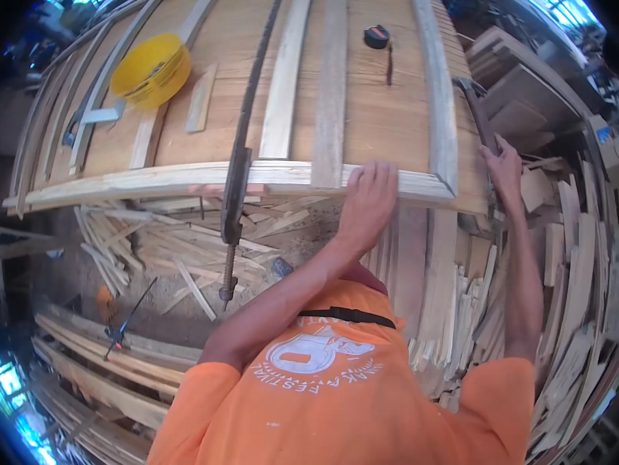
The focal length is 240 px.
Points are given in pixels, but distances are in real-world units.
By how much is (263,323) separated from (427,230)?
112.7cm

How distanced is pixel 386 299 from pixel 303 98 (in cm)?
45.1

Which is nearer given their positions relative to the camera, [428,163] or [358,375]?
[358,375]

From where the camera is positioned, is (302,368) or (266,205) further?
(266,205)

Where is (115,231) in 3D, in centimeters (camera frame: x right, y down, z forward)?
(-143.0, -3.5, 132.2)

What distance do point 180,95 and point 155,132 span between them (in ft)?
0.330

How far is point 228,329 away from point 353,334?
20.2cm

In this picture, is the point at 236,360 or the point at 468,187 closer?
the point at 236,360

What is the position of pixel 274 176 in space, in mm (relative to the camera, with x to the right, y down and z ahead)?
(-55, -87, 363)

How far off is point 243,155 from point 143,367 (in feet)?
4.964

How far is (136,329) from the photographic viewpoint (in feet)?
5.293

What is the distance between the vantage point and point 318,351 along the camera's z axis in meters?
0.314

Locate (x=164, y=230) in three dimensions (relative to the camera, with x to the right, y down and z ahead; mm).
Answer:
(-1051, -29, 1496)

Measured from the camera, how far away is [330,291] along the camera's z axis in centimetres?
46.9

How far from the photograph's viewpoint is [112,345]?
3.483ft

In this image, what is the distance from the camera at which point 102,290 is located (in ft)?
5.183

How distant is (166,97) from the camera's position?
368 mm

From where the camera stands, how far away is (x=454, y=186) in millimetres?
359

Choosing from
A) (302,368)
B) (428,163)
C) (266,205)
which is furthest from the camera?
(266,205)

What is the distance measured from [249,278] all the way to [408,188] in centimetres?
133.2

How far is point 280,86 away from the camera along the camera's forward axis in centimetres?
36.6

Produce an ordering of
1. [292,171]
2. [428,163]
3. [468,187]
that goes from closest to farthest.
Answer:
[292,171] < [428,163] < [468,187]

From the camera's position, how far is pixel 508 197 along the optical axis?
1.017 ft
